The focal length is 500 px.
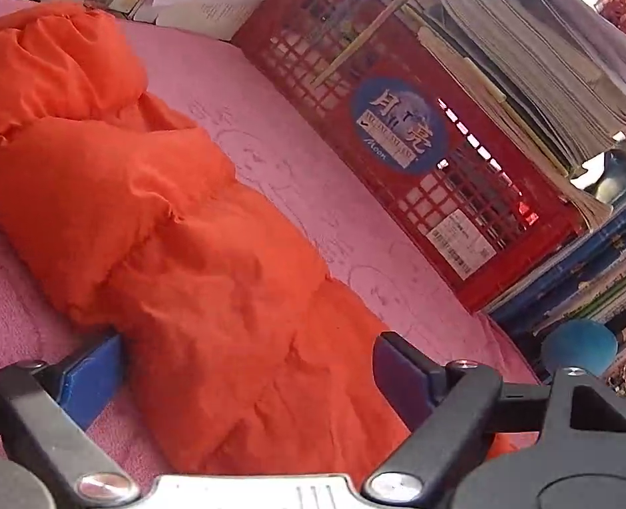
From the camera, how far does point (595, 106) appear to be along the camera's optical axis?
0.343 meters

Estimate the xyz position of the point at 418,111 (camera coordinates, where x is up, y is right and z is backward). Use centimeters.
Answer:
(12.9, 9.9, -43.6)

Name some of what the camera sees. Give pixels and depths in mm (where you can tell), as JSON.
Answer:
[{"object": "red crate", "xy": [421, 163], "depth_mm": 447}, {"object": "orange puffer jacket", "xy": [148, 203]}]

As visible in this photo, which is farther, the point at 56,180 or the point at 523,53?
the point at 523,53

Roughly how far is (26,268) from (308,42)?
1.250 feet

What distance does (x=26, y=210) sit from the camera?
0.130 meters

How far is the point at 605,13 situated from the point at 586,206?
0.207 metres

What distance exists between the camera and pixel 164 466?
0.439ft

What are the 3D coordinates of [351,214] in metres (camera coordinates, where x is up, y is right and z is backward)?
(0.031, 0.031, -0.388)

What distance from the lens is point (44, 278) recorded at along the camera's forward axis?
0.136 m

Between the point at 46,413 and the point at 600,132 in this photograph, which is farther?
the point at 600,132

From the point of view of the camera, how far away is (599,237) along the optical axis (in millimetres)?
419

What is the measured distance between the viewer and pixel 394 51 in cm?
42.4

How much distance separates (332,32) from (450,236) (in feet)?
0.713

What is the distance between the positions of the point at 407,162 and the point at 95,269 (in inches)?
14.29

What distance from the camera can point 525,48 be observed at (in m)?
0.354

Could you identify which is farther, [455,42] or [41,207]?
[455,42]

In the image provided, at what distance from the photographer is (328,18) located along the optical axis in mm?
426
